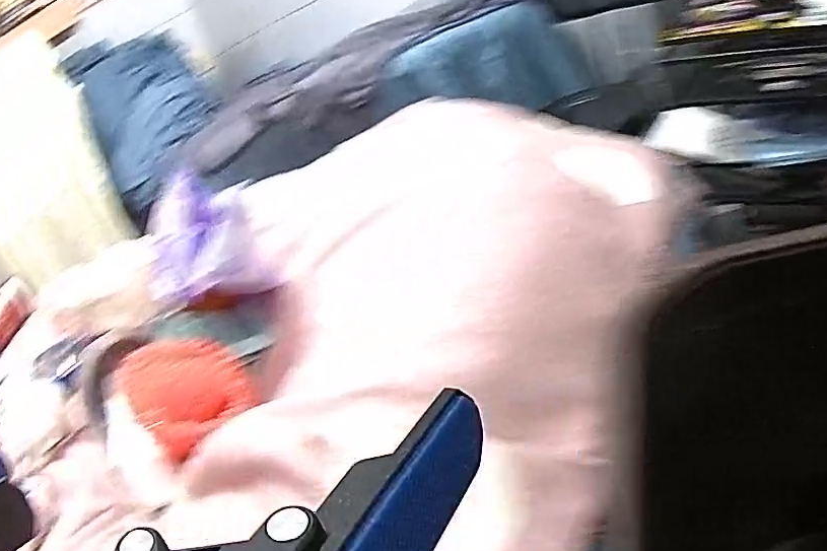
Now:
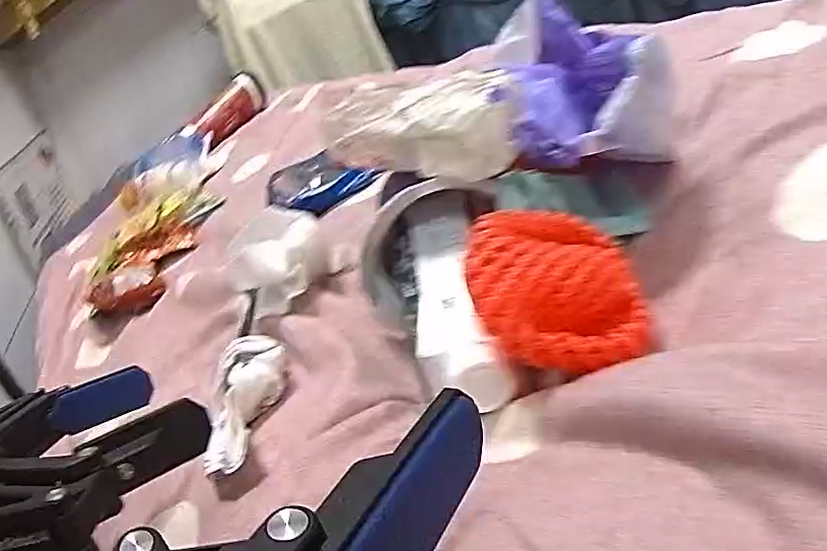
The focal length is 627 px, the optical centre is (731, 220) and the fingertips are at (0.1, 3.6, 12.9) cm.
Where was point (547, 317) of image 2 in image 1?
[168, 414]
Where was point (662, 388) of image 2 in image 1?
[220, 443]
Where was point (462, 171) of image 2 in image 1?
[124, 323]
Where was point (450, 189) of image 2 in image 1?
[122, 339]
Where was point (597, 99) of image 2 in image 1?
[212, 247]
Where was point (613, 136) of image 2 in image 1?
[217, 272]
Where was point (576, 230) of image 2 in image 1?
[194, 349]
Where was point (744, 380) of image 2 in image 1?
[261, 426]
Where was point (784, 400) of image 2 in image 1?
[278, 434]
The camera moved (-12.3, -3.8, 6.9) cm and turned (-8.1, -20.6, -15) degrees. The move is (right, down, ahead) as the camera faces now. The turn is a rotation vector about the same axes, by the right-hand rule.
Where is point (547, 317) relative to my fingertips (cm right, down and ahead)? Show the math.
In image 1: (168, 414)
Lens distortion: too large to triangulate
Depth by eye ≈ 21.7 cm
Right of the camera ≈ -6.6 cm
Down from the camera ≈ 3.5 cm
From the fingertips = (right, down, depth) - fingertips = (-6.6, 3.5, 21.7) - (0.1, 3.6, 12.9) = (-6.7, -0.1, 8.8) cm
Between the fingers? no
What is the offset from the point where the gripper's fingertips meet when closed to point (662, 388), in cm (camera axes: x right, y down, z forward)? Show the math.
In image 1: (220, 443)
Lens distortion: too large to triangulate
Depth by eye ≈ 18.5 cm
Right of the camera ≈ -2.1 cm
Down from the camera ≈ 5.1 cm
From the fingertips = (right, down, depth) - fingertips = (-2.1, 5.1, 18.5) - (0.1, 3.6, 12.9) = (-2.2, 1.5, 5.6) cm
Between the fingers? no
